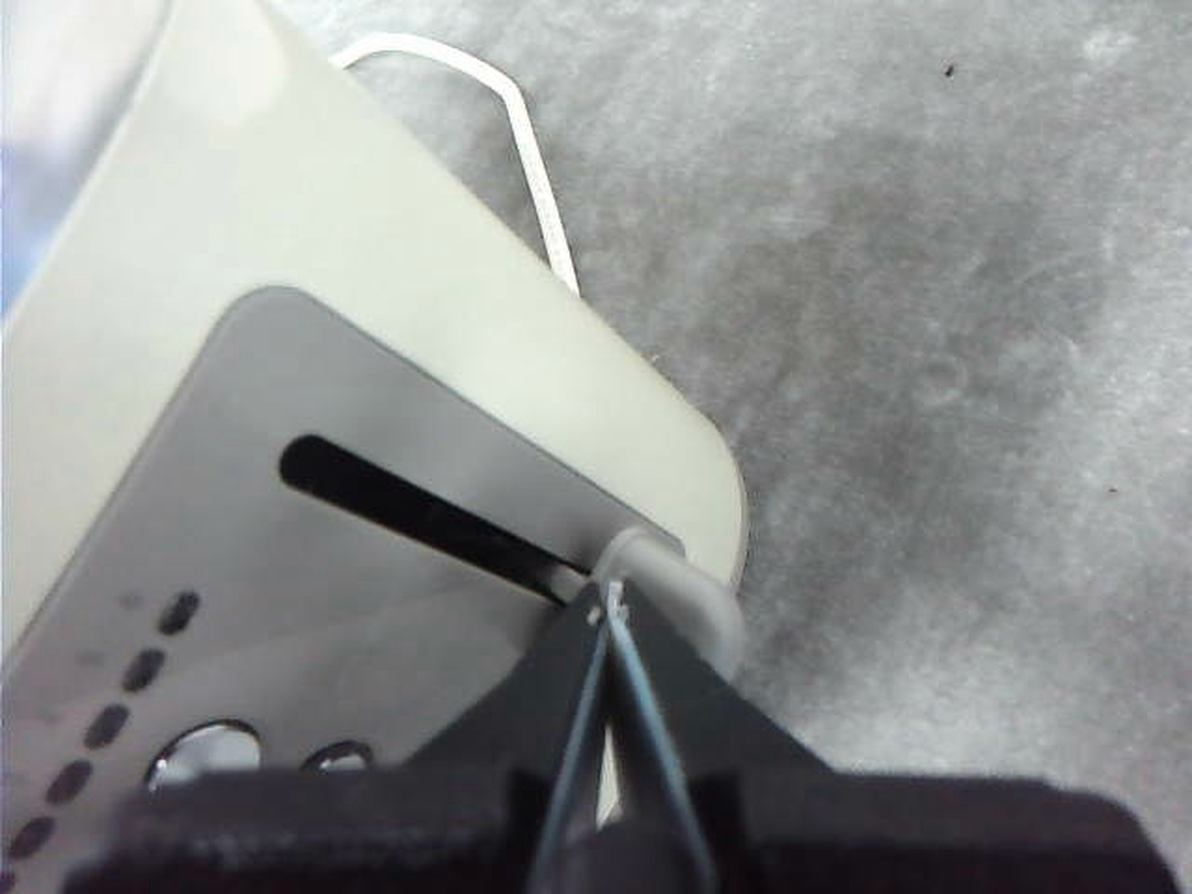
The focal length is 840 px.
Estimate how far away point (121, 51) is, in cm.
8.1
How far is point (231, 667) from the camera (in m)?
0.102
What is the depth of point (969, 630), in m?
0.178
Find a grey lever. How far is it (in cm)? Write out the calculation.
Pixel: (669, 587)
Endpoints: (612, 544), (744, 645)
Size in pixels = √((744 - 612)² + (645 - 544)²) = 166 px
Actual size ≈ 2.9 cm
Distance from the camera = focal length × actual size / size in pixels = 840 × 2.9 / 166 = 14.7 cm
